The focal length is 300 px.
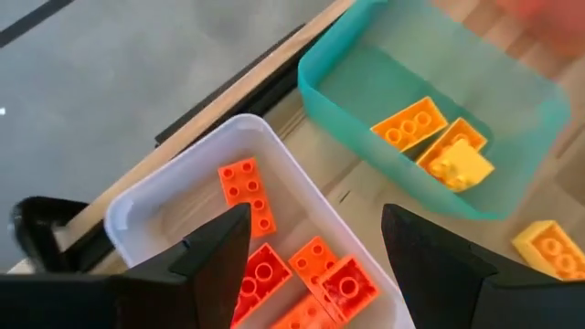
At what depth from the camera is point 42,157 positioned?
111.2cm

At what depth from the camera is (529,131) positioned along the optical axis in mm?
247

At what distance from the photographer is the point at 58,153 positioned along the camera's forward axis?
111.9cm

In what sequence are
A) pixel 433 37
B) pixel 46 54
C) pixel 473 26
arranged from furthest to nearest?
pixel 46 54
pixel 473 26
pixel 433 37

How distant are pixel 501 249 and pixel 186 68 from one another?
1.258 metres

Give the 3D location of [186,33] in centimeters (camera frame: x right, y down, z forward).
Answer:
(-46.4, -57.9, 127.1)

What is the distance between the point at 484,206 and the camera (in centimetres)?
23.5

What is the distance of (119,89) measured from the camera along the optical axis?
119.1 cm

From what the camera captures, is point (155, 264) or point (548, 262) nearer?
point (155, 264)

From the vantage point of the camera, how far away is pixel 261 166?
269 millimetres

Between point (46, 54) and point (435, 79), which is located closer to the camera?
point (435, 79)

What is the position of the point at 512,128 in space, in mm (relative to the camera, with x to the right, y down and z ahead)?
(205, -37, 275)

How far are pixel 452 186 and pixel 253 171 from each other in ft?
0.523

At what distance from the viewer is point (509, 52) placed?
312 millimetres

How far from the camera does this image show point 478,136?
259 millimetres

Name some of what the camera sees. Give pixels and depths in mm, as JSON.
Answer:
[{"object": "teal bin", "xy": [512, 110], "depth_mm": 269}]

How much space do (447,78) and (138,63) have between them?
1276 mm

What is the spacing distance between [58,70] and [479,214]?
1544 millimetres
